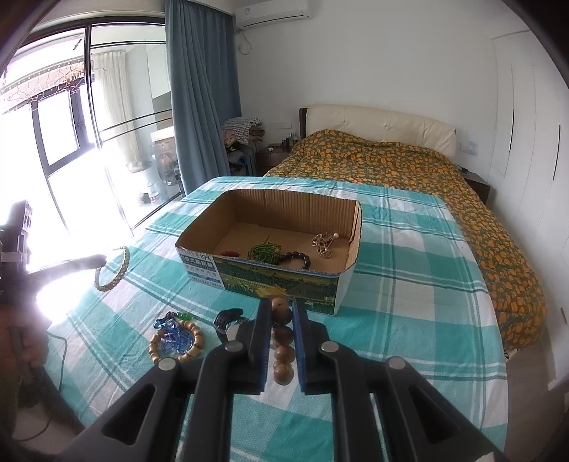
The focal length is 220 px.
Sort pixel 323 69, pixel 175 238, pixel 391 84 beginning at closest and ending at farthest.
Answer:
pixel 175 238 < pixel 391 84 < pixel 323 69

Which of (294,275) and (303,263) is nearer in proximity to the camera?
(294,275)

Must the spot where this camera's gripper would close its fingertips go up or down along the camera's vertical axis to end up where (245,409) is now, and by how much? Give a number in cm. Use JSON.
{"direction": "down", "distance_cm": 15.8}

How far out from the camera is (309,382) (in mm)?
60

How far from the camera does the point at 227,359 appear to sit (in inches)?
2.60

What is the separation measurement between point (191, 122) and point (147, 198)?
5.447ft

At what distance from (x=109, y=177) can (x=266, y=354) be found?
1828 millimetres

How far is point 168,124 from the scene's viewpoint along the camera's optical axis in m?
2.139

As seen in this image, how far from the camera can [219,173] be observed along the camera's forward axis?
1.967 meters

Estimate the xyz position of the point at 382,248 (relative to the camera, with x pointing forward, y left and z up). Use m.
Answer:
(0.412, -0.208, -0.006)

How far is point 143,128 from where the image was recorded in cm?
226.8

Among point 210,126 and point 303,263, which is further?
point 210,126

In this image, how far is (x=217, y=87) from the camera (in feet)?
6.064

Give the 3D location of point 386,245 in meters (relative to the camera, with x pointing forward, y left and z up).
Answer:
(0.421, -0.221, 0.002)

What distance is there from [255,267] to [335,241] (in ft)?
0.682

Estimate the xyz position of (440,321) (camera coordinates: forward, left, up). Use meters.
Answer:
(0.260, -0.250, -0.118)

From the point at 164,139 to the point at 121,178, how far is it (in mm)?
841

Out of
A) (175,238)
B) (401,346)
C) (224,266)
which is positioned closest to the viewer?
(401,346)

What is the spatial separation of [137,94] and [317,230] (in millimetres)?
3288

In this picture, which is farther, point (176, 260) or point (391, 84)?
point (391, 84)

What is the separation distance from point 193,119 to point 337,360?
1993 mm

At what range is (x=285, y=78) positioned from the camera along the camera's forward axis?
1.949 metres

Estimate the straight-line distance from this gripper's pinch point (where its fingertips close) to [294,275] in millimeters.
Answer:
149

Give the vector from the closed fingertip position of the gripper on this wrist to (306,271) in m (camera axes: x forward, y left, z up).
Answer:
(0.137, -0.030, 0.005)

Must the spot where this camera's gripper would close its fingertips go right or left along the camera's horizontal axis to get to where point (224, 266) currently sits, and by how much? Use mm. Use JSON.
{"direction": "left", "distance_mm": 85}

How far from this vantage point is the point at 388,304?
1.005ft

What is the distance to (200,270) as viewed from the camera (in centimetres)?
35.4
